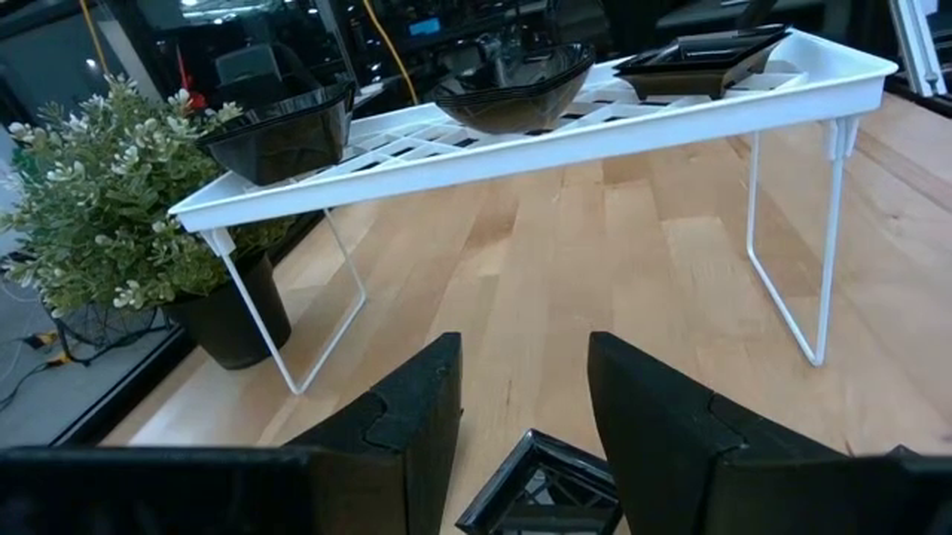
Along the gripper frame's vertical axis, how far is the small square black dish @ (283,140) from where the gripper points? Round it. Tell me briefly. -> Around 3 cm up, I think.
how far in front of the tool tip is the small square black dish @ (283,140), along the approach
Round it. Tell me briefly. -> 19 cm ahead.
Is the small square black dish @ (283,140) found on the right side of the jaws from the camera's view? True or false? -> False
